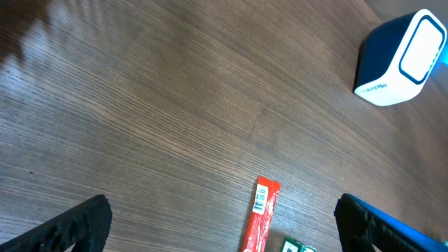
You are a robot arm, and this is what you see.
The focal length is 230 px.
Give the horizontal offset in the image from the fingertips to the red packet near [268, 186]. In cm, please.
5.5 right
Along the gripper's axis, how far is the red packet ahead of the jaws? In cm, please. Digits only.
15.2
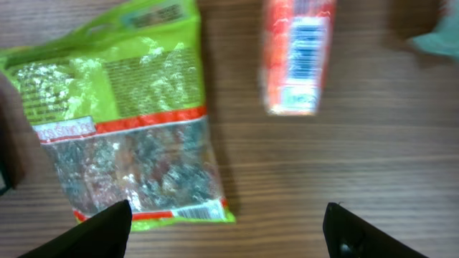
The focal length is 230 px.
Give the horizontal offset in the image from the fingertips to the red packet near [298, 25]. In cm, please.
3.4 right
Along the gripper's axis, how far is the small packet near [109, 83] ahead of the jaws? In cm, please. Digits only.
8.2
